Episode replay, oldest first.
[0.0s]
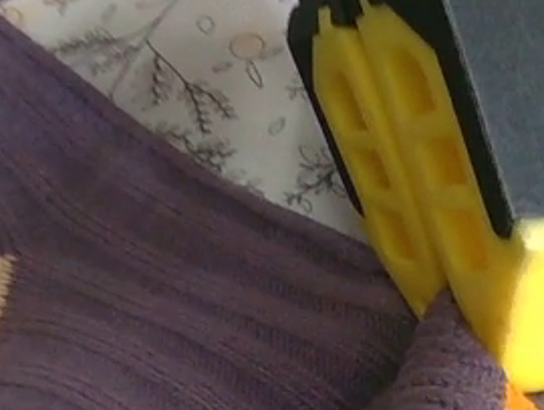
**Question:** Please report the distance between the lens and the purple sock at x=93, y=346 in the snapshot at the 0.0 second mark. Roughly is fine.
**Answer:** About 0.14 m.

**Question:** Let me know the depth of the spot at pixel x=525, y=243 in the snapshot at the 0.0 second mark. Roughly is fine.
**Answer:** About 0.10 m.

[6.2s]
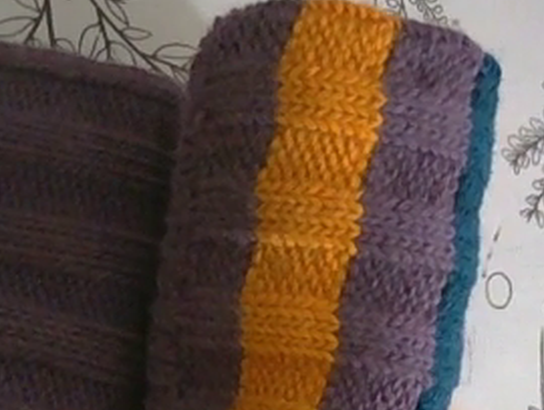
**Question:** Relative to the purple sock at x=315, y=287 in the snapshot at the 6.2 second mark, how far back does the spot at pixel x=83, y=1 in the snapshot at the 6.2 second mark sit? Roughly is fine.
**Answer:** About 0.05 m.

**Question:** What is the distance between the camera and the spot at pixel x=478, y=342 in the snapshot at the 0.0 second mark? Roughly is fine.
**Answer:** About 0.12 m.

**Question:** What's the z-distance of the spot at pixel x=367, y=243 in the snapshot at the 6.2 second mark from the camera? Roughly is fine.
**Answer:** About 0.08 m.

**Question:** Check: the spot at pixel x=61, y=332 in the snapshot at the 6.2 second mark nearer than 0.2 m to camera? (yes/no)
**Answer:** Yes.

